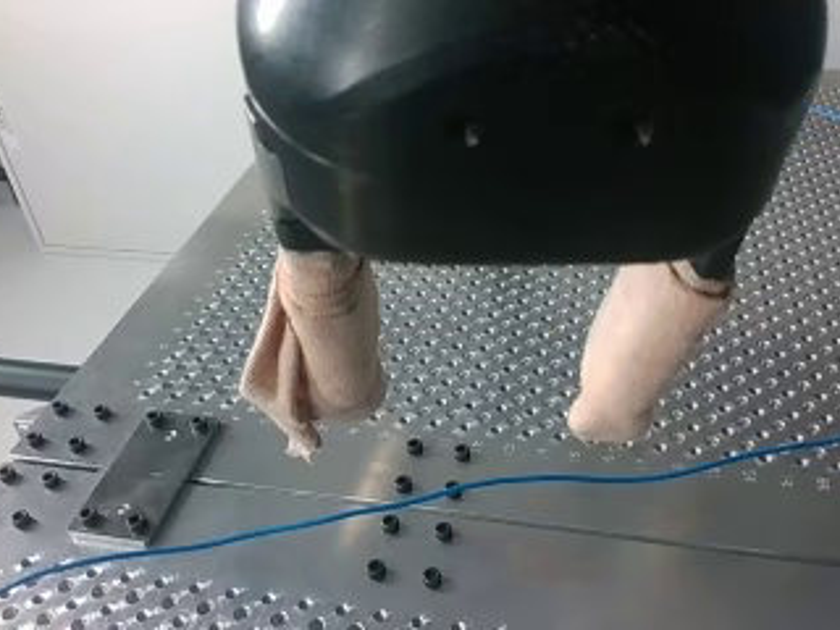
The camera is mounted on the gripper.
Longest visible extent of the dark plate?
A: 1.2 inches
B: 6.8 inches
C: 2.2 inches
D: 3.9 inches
D

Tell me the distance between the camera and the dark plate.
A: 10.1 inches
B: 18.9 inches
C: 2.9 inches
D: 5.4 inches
B

